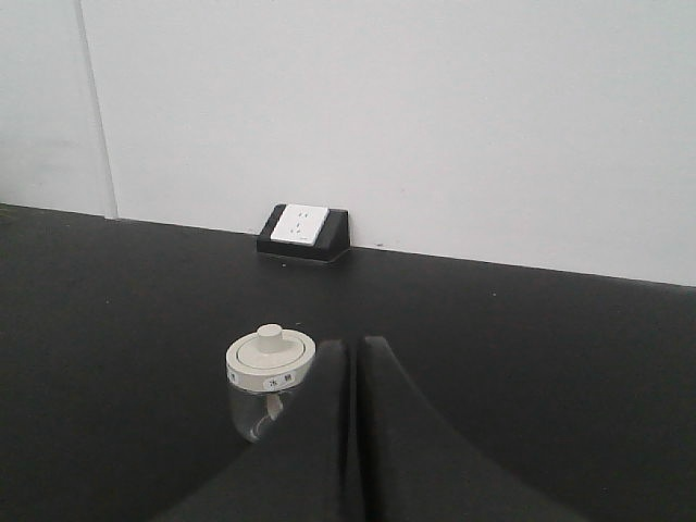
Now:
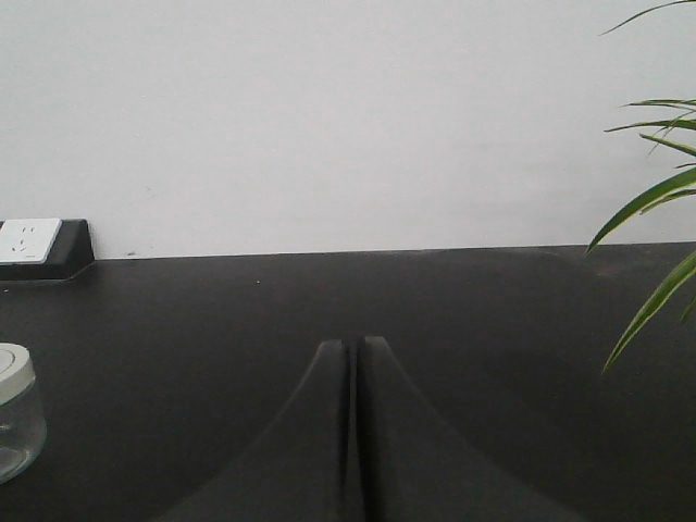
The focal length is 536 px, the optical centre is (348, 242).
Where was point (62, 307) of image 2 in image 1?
[325, 288]
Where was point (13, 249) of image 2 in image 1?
[291, 231]
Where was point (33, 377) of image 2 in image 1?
hidden
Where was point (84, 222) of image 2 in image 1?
[346, 213]
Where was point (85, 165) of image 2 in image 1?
[352, 164]
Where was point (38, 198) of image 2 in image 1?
[313, 188]
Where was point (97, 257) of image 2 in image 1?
[352, 244]
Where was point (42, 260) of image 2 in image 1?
[312, 243]
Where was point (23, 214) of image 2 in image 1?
[300, 200]
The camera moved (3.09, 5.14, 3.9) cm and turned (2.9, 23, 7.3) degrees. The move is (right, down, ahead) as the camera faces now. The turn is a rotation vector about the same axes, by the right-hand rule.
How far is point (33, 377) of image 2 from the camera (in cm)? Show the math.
In image 1: hidden, so can't triangulate
Depth by eye ≈ 39.3 cm
